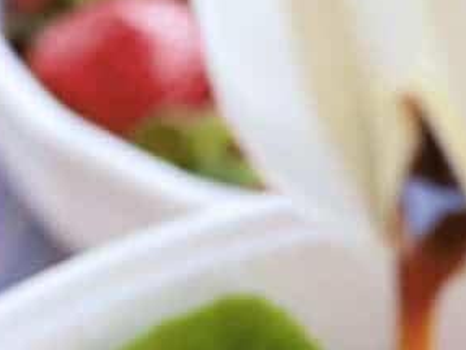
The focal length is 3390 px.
How far does the spot at pixel [183, 316] sit from the whole strawberry at pixel [123, 59]? 6.0 in.
Which one is more in the foreground, the spot at pixel [261, 251] or the whole strawberry at pixel [123, 59]? The spot at pixel [261, 251].
The spot at pixel [65, 145] to the spot at pixel [261, 251], how far? 3.3 in.
camera to the spot at pixel [183, 316] distance pls 22.7 in.
How much distance separates the camera from the spot at pixel [65, 145]? 25.9 in.
What depth would a depth sensor at the camera report for the spot at pixel [263, 228]? 23.1 in.
